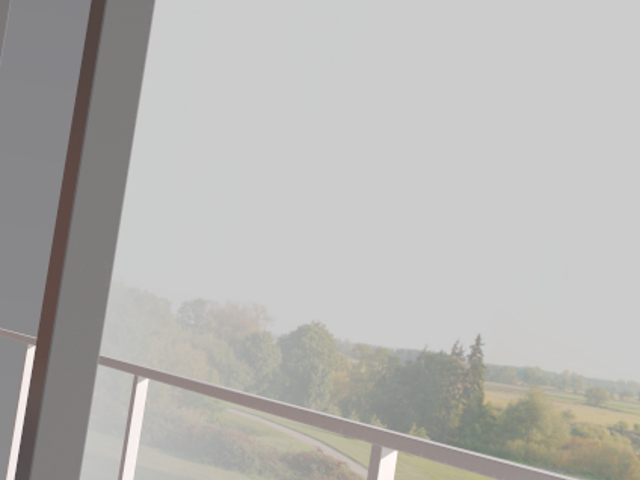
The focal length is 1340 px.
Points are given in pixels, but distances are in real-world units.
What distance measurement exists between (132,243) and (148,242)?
32 cm

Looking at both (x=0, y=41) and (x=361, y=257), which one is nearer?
(x=0, y=41)

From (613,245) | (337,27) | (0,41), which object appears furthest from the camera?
(337,27)

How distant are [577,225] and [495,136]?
1991 mm

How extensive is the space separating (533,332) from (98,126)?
2108 cm

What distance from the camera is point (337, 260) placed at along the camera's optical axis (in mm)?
22668

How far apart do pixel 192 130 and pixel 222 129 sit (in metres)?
0.56

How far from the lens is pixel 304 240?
22873 millimetres

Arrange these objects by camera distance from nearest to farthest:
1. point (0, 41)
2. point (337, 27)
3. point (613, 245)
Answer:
point (0, 41) < point (613, 245) < point (337, 27)

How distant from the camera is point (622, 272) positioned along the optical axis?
21418 millimetres

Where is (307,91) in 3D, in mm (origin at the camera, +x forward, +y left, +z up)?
(23169, 227, 2568)

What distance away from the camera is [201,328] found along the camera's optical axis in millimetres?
23170

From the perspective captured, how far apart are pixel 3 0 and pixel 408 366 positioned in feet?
68.9

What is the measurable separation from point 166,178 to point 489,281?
601 centimetres

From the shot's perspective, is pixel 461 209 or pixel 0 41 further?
pixel 461 209

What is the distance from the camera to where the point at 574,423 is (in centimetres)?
2134

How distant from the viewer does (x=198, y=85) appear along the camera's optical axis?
2371cm

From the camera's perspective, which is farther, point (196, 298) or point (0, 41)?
point (196, 298)

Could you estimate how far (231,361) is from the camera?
75.3ft

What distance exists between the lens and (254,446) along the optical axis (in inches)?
893

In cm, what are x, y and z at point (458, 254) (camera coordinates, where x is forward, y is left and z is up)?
(2215, -227, -24)

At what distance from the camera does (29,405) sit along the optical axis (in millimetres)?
978

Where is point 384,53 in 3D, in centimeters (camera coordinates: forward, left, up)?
(2288, -109, 317)
